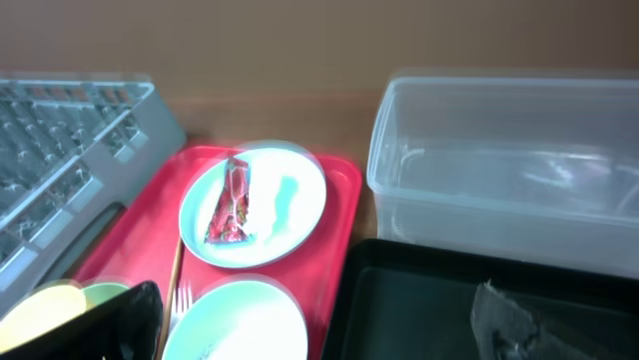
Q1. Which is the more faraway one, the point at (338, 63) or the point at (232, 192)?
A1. the point at (338, 63)

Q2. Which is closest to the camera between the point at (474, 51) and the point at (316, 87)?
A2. the point at (474, 51)

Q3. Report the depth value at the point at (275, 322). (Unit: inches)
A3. 11.5 inches

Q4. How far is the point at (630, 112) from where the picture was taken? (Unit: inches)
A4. 13.1 inches

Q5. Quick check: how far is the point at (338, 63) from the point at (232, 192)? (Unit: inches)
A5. 11.4 inches

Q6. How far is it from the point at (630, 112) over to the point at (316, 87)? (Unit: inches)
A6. 16.9 inches

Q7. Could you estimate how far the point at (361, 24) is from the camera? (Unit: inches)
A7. 19.6 inches

